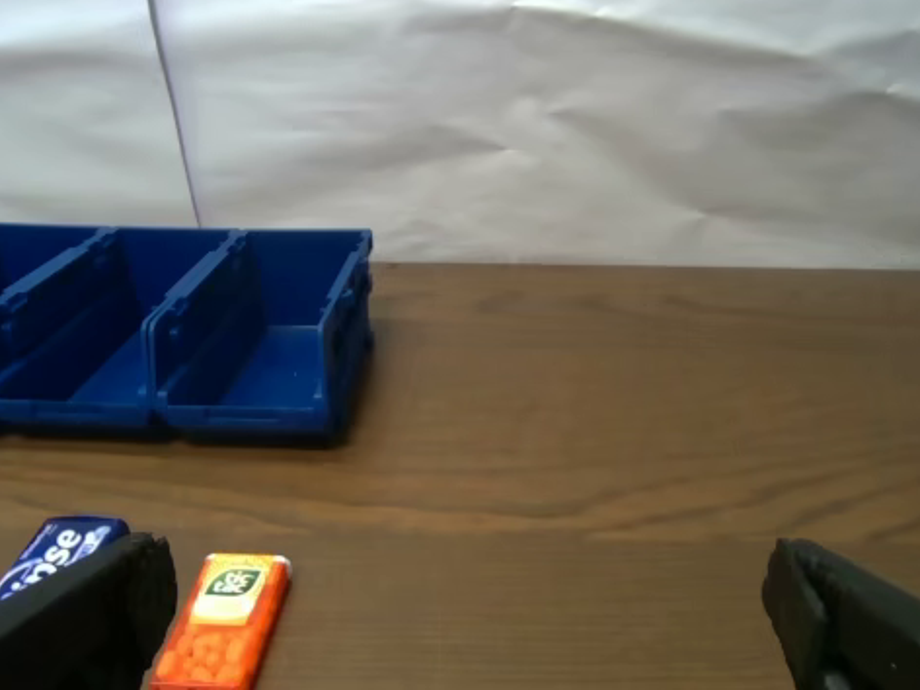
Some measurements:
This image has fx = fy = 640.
In the camera picture, the vertical way to aim at the orange box at 221,632 is down.
The fingertips would draw level with the orange box at 221,632 after a forward move of 96 mm.
Relative to the gripper, the orange box at 221,632 is on the left.
